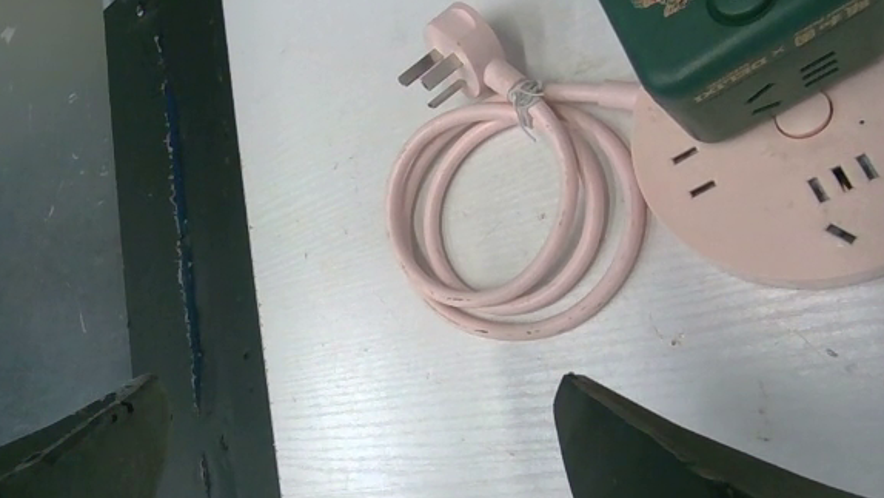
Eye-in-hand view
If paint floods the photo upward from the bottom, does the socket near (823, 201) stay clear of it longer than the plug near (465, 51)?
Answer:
no
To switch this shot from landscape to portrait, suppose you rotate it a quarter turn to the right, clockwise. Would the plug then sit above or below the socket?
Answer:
above
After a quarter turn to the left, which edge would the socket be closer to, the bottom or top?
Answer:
top
